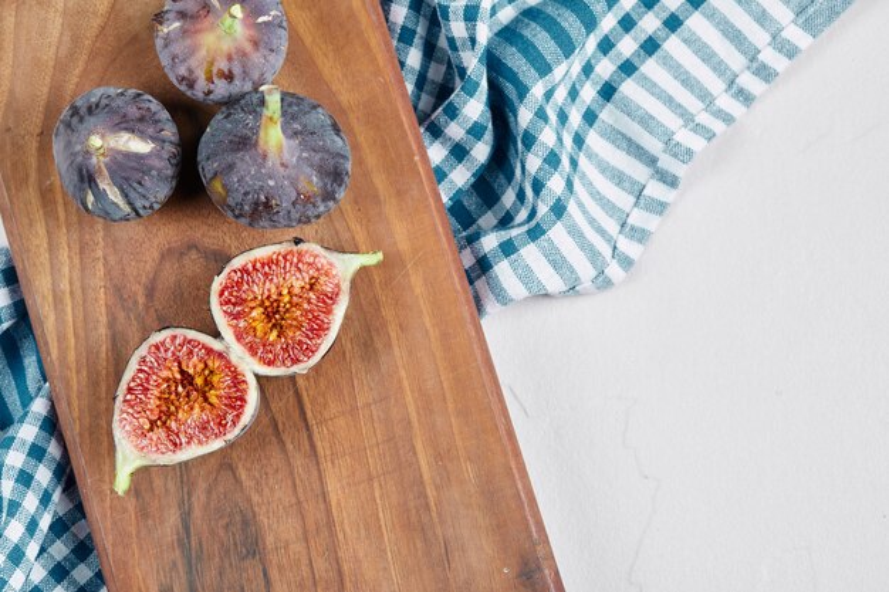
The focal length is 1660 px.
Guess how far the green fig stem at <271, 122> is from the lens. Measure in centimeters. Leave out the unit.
51.6
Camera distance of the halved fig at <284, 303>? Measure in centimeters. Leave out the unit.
55.8
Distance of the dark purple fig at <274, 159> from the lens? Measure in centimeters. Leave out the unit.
52.2
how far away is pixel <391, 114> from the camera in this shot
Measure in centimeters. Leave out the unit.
57.9
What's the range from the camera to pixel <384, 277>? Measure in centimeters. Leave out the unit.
57.6
